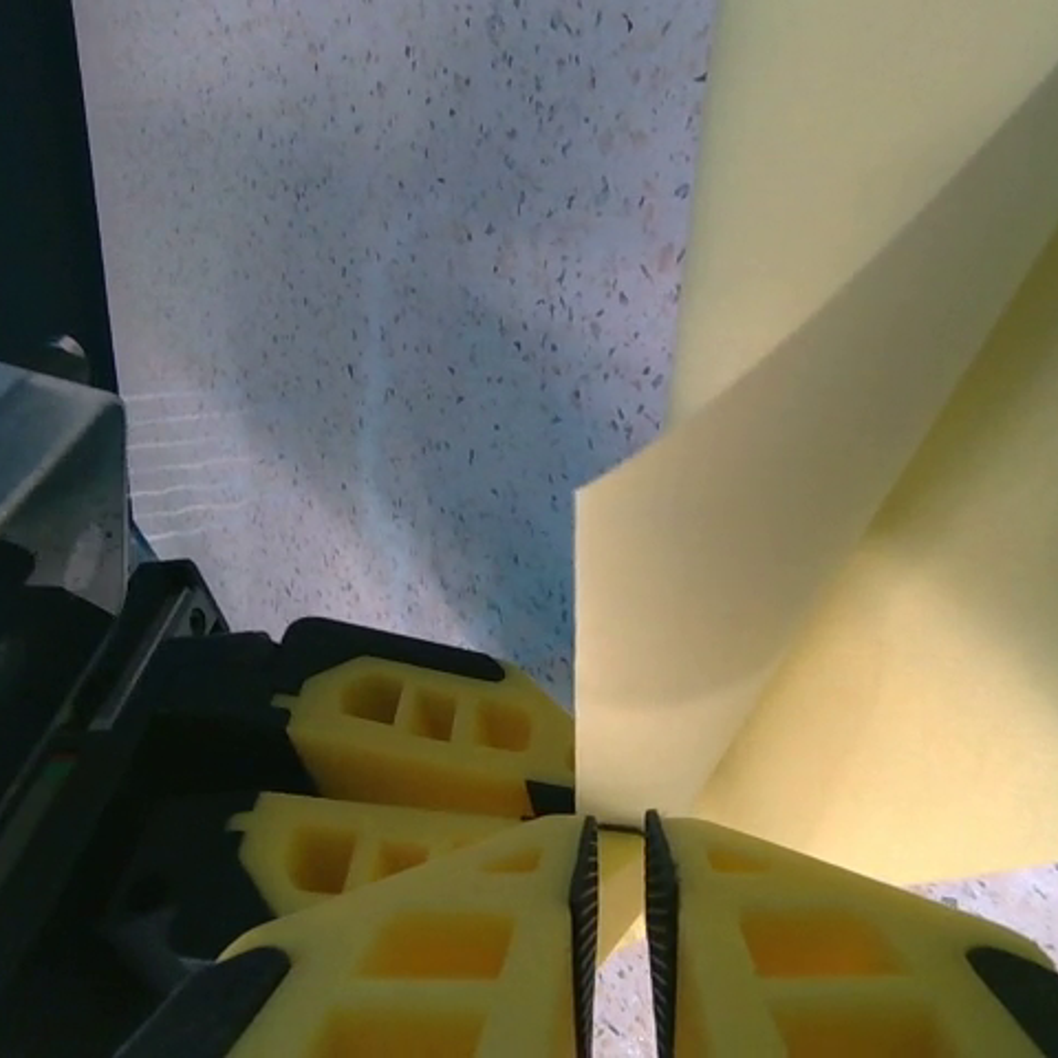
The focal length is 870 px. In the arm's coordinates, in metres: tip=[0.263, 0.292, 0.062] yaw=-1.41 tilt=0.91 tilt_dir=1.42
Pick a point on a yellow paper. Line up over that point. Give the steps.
Yellow paper: at (1050, 662)
Spot straight below the gripper: (906, 721)
Offset right in the image ≈ 0.020 m
Offset up in the image ≈ 0.015 m
Image right, in the arm's axes = (cos(yaw), sin(yaw)) = (cos(-1.41), sin(-1.41)) = (0.160, -0.987)
Image up, in the arm's axes = (-sin(yaw), cos(yaw)) = (0.987, 0.160)
Move = offset right * image right + offset up * image up = 0.020 * (0.160, -0.987) + 0.015 * (0.987, 0.160) = (0.018, -0.017) m
Goal = tip + move = (0.263, 0.292) + (0.018, -0.017) = (0.281, 0.275) m
Length of the move = sqrt(0.018^2 + (-0.017)^2) = 0.025 m
Lined up before the move (within 0.02 m)? 0.025 >= 0.02, so no
